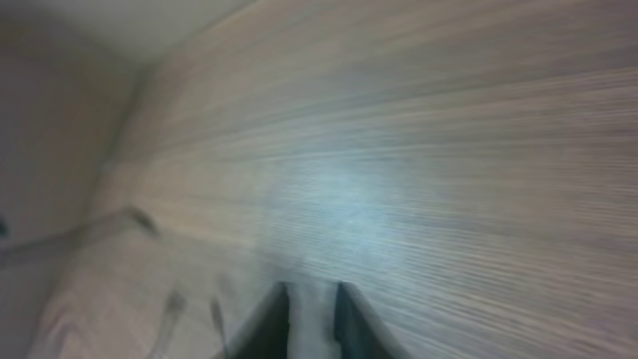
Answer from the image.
### is pixel x=132, y=58 further away than 0.4 metres from cam
yes

### What is the distance between the camera and pixel x=580, y=116? Answer in m. Round it. Just the number.
0.18

### how far is pixel x=581, y=108 from pixel x=335, y=181 in real life
Answer in m. Round it. Just the number.
0.17

